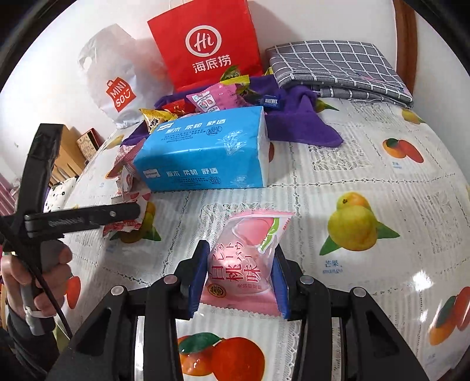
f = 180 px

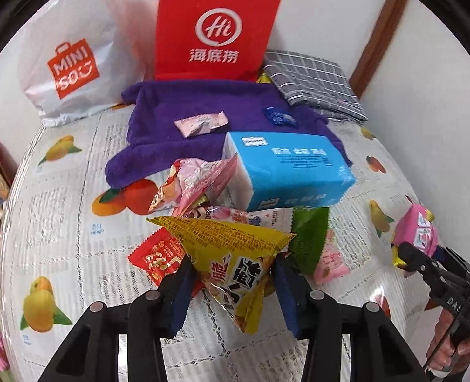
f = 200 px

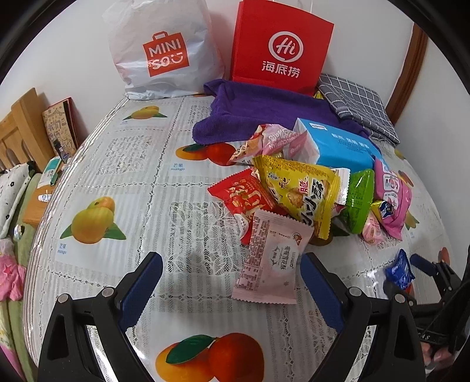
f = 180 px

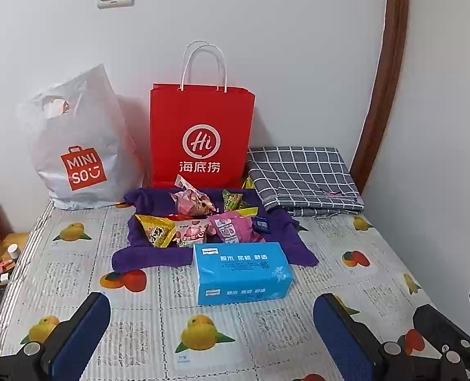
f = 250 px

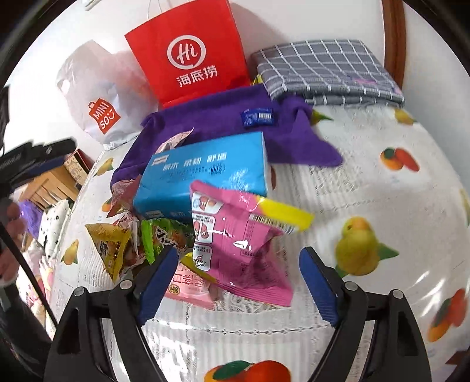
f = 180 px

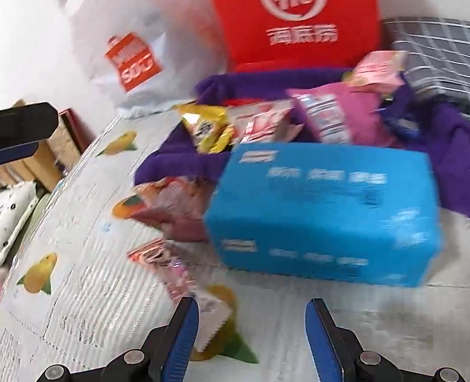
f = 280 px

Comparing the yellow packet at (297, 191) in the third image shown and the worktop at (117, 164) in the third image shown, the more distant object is the worktop.
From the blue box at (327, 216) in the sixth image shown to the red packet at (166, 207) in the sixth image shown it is 4.9 inches.
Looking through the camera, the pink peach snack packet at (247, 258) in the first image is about 3.9 inches away.
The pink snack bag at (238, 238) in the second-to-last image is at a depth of 4.8 inches.
